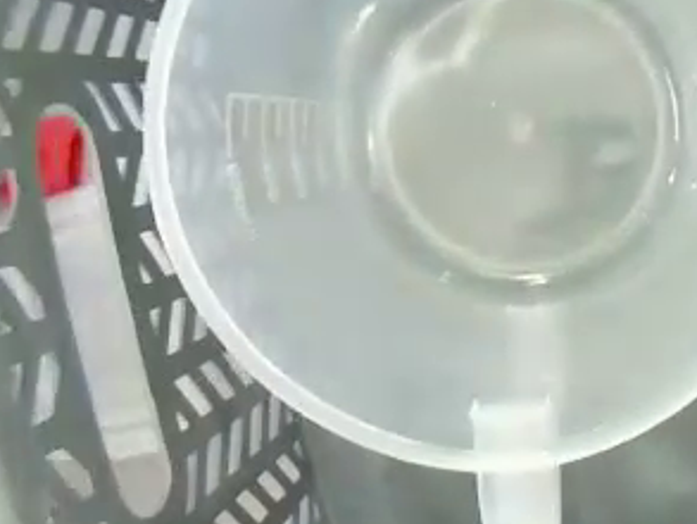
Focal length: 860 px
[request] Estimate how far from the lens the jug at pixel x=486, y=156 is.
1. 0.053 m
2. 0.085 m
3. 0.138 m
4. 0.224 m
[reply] 4. 0.224 m
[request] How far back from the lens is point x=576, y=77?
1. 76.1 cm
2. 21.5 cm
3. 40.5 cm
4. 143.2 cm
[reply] 2. 21.5 cm
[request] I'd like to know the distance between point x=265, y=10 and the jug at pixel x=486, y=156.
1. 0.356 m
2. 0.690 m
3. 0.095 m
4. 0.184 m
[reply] 3. 0.095 m
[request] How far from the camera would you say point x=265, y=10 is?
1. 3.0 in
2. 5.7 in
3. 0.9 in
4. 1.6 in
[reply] 2. 5.7 in
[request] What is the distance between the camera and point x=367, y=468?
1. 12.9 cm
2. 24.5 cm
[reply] 2. 24.5 cm
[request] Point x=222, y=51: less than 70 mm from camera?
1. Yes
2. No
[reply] 2. No
